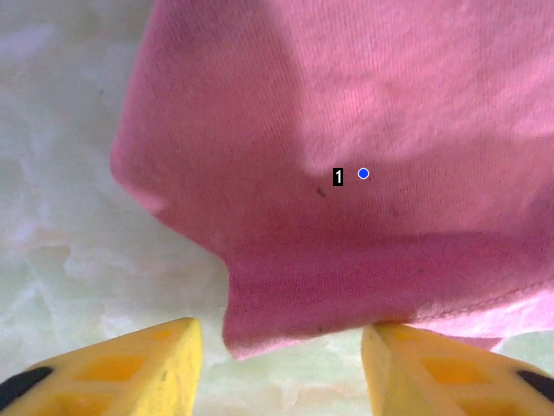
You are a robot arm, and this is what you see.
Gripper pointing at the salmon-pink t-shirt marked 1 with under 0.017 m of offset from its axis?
no
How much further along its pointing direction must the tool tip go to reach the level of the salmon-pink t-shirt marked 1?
0.019 m
